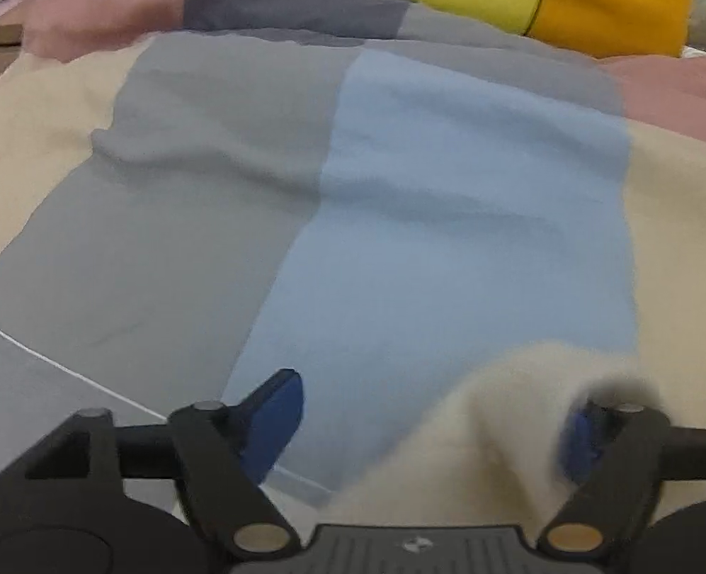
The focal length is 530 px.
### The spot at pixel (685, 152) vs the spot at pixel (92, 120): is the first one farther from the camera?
no

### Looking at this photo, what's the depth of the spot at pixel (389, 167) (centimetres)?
24.8 centimeters

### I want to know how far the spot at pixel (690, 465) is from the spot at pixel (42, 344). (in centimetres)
23.7 centimeters

